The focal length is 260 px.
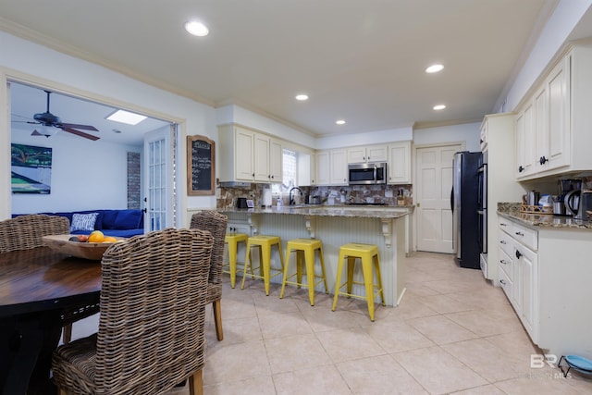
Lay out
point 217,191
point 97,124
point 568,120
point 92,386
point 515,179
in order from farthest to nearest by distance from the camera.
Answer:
point 97,124 > point 217,191 > point 515,179 > point 568,120 > point 92,386

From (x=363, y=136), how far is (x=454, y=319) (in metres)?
3.81

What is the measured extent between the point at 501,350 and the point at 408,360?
2.29 ft

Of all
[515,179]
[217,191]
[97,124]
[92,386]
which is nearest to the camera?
[92,386]

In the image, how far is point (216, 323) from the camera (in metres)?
2.00

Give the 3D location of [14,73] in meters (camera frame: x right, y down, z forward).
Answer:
(-2.21, -0.97, 2.07)

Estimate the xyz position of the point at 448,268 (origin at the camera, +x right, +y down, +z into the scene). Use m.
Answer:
(2.24, 1.05, 3.88)

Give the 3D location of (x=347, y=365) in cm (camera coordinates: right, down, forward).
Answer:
(33, 109, 170)

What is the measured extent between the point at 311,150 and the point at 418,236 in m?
2.79

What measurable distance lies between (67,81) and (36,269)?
76.4 inches

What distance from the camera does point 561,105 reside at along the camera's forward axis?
191 centimetres

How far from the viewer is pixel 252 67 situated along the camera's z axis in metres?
2.73

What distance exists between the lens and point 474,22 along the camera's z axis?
2.02 m

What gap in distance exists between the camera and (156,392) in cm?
104

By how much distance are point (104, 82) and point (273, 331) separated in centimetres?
284

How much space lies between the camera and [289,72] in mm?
2846

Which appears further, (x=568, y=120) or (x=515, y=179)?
(x=515, y=179)

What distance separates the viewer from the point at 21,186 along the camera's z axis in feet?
15.4

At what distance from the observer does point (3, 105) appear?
6.70 feet

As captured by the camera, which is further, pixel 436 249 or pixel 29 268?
pixel 436 249

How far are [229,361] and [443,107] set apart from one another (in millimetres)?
4242

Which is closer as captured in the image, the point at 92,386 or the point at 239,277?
the point at 92,386

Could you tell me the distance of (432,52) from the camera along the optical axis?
7.98ft
